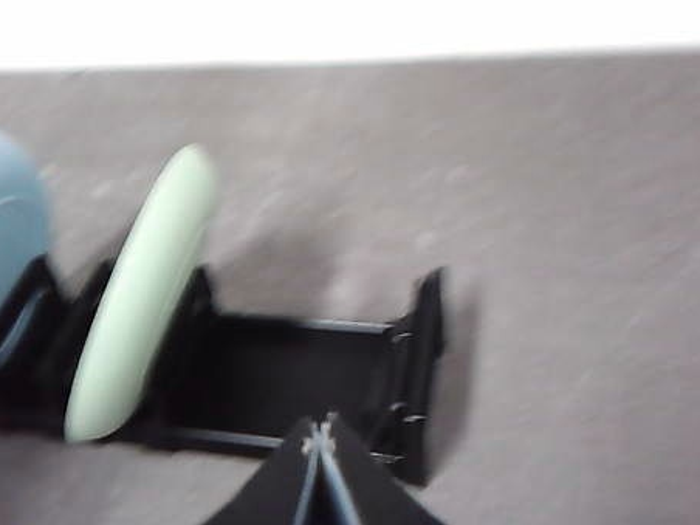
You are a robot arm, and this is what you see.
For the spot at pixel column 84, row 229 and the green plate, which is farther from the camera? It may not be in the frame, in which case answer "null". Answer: the spot at pixel column 84, row 229
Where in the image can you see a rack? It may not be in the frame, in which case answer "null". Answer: column 295, row 374
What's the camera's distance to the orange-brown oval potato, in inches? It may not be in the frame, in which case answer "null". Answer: null
